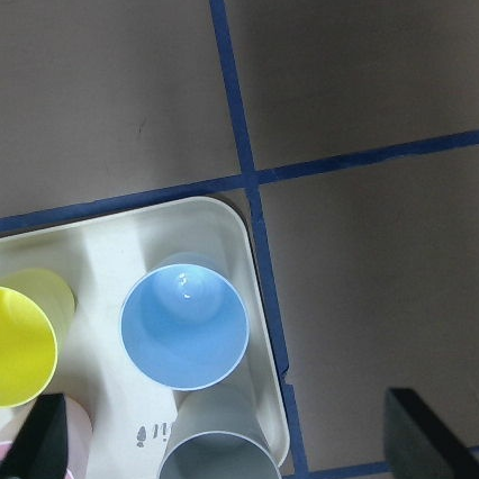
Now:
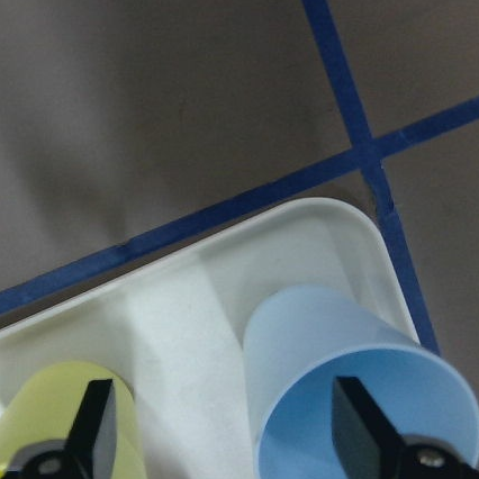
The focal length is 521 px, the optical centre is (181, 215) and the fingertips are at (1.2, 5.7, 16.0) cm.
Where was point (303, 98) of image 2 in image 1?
[215, 137]
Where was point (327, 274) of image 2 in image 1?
[213, 250]
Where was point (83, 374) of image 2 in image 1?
[47, 280]
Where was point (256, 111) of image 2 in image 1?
[186, 139]
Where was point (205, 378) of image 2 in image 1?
[123, 302]
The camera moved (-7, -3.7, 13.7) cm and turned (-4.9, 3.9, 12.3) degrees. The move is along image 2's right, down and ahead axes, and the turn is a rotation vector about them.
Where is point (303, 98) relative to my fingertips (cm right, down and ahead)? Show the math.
Same point in image 1: (215, 137)
Lens distortion: small
Without the rotation = (215, 137) rotated by (4.9, -3.9, -12.3) degrees = (158, 89)
Disparity in x = 158 - 303 = -145 px
Pixels from centre = 158 - 181 = -23 px
Depth = (focal length * move right - pixels from centre * move ahead) / disparity = (521 * (-7) - (-23) * 13.7) / (-145) = (-3647 - (-315.1)) / (-145) = -3331.9 / (-145) = 23.0 cm
Right of the camera = (x - centre x) * depth / focal length = (303 - 181) * 23.0 / 521 = 5.4 cm
Down from the camera = (y - centre y) * depth / focal length = (98 - 215) * 23.0 / 521 = -5.2 cm
Offset = (right, down, depth) - fingertips = (5.4, -5.2, 23.0) - (1.2, 5.7, 16.0) = (4.2, -10.9, 7.0) cm
Between the fingers? no
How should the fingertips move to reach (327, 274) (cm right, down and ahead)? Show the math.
Same point in image 1: (213, 250)
Lens distortion: small
Without the rotation = (213, 250) rotated by (4.9, -3.9, -12.3) degrees = (180, 202)
Disparity in x = 180 - 327 = -147 px
Pixels from centre = 180 - 181 = -1 px
Depth = (focal length * move right - pixels from centre * move ahead) / disparity = (521 * (-7) - (-1) * 13.7) / (-147) = (-3647 - (-13.7)) / (-147) = -3633.3 / (-147) = 24.7 cm
Right of the camera = (x - centre x) * depth / focal length = (327 - 181) * 24.7 / 521 = 6.9 cm
Down from the camera = (y - centre y) * depth / focal length = (274 - 215) * 24.7 / 521 = 2.8 cm
Offset = (right, down, depth) - fingertips = (6.9, 2.8, 24.7) - (1.2, 5.7, 16.0) = (5.7, -2.9, 8.7) cm
Between the fingers? no
